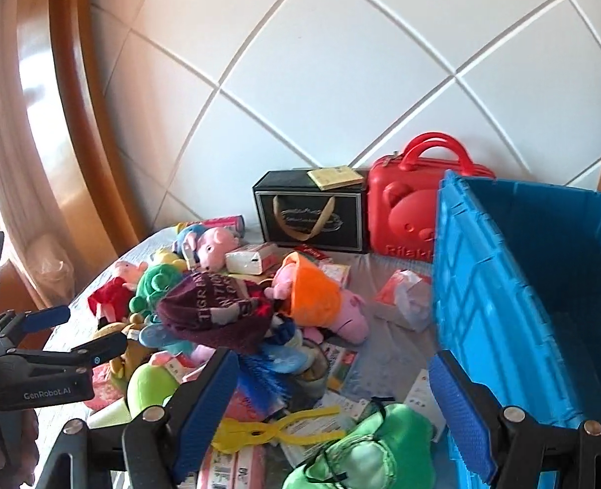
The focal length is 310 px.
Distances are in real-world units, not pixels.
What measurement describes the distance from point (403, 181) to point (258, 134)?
0.410 m

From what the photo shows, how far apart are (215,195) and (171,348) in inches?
23.32

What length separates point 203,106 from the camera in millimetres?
771

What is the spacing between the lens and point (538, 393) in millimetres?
135

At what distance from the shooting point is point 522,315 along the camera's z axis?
17.7 centimetres

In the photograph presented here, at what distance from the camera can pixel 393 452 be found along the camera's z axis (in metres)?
0.300

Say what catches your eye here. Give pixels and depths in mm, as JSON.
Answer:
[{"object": "big blue crate", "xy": [579, 314], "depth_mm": 427}, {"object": "yellow plastic clip", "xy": [273, 430], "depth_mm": 362}, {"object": "green cloth pouch", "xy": [362, 482], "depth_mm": 280}]

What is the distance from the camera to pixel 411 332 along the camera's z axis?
0.522 meters

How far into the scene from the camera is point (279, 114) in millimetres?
732

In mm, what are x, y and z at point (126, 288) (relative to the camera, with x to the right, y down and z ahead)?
(-435, 97, 664)

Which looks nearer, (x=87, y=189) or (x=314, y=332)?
(x=314, y=332)

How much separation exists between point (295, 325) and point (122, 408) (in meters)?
0.344

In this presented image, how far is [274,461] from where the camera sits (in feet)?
1.214

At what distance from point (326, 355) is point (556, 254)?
458mm

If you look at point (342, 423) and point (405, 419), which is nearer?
point (405, 419)

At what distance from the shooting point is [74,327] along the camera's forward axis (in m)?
0.663

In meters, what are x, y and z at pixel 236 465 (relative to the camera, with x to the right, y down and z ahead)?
(-0.097, 0.294, 0.329)

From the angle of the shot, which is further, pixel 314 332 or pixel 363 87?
pixel 363 87
